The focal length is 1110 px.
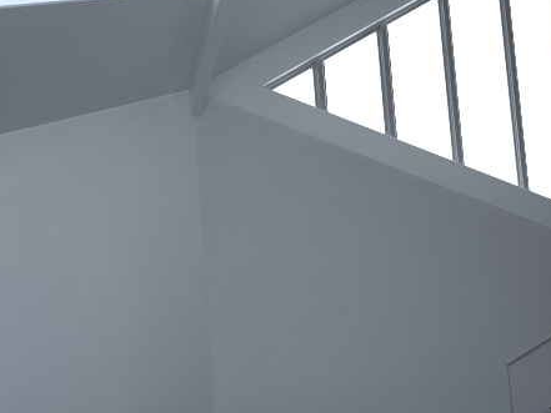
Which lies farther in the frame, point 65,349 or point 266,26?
point 266,26

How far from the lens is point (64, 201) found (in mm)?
14562

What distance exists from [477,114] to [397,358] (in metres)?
4.94

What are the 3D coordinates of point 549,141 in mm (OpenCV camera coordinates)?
(5059, -1199, 20782)

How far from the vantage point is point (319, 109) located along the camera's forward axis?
18634 mm

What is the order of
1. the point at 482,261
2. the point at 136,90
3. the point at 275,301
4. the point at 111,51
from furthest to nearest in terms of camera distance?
the point at 482,261, the point at 275,301, the point at 136,90, the point at 111,51

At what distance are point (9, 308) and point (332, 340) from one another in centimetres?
635

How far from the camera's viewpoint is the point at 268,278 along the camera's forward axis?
1784cm

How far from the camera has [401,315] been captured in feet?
60.8

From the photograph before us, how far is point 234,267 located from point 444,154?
474 centimetres

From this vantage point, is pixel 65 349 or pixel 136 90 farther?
pixel 136 90

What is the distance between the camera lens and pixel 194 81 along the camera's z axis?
57.3 ft

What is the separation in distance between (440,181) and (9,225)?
328 inches

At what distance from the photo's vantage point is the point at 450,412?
18.5 m

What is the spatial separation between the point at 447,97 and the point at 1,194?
9442 millimetres

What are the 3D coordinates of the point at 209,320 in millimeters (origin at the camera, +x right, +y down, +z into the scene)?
(-1045, 1792, 17393)

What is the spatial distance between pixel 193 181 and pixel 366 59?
4.30m

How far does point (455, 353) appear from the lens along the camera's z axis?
1874 cm

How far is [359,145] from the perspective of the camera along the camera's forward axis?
61.6 feet

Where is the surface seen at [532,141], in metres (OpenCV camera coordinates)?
(4.73, -1.19, 20.67)

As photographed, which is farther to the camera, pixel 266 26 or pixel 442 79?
pixel 442 79

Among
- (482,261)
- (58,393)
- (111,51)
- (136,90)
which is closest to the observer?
(58,393)

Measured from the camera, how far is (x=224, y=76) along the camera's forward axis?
1815cm
